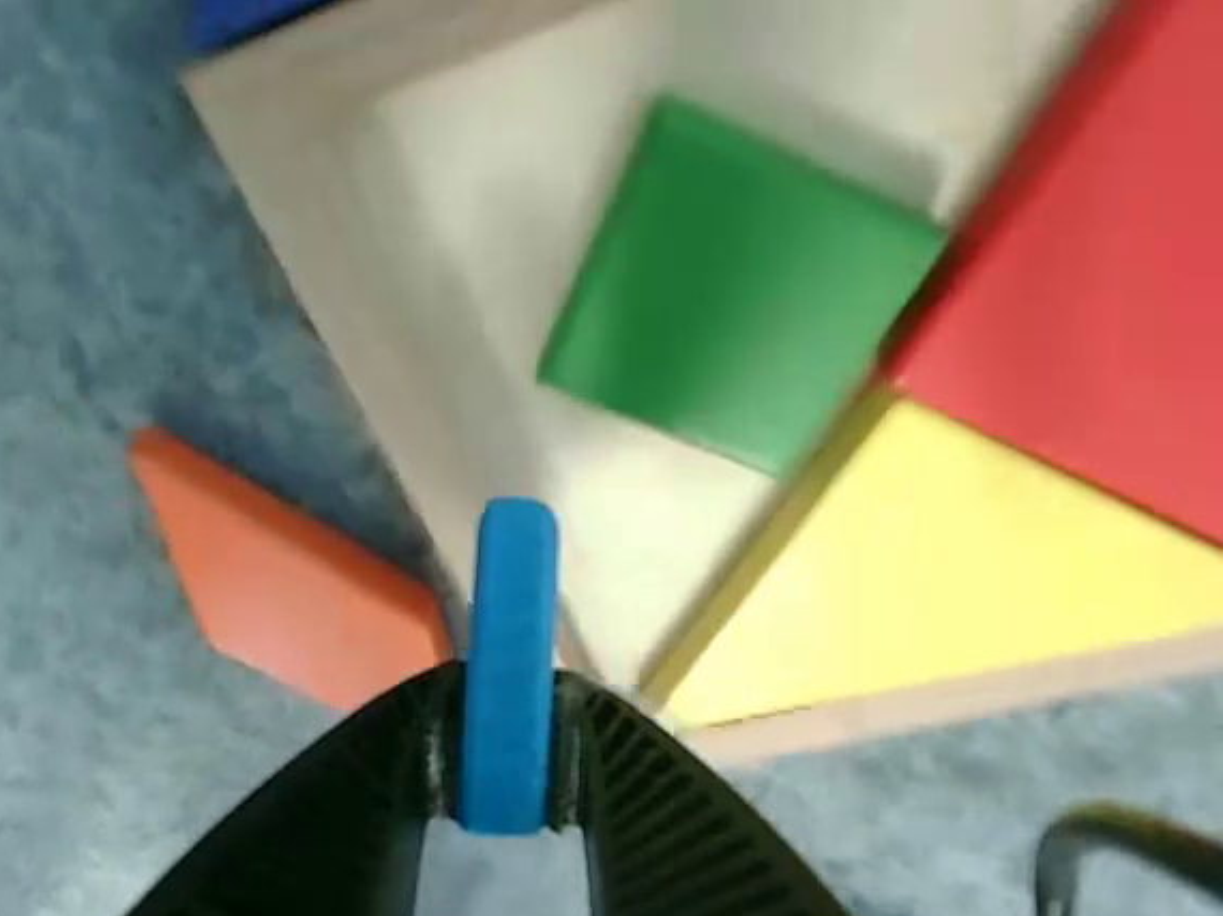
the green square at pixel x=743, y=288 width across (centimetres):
3.7
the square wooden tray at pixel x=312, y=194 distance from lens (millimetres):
116
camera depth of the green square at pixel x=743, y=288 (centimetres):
11.4
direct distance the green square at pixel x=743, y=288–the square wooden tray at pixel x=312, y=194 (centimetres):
5.3
